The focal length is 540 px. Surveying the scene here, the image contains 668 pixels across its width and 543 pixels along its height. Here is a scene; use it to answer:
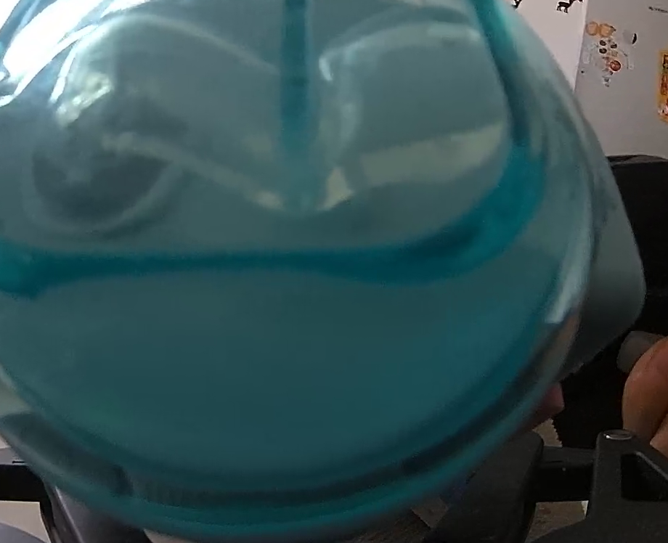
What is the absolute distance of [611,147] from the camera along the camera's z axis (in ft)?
5.093

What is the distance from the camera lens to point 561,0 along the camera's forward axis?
1.983m

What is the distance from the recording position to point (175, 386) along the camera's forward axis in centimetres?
5.4

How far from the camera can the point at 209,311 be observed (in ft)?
0.176

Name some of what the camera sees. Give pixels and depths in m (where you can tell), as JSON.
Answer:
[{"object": "white fridge", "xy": [655, 47], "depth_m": 1.388}, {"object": "see-through teal container", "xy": [270, 236]}]
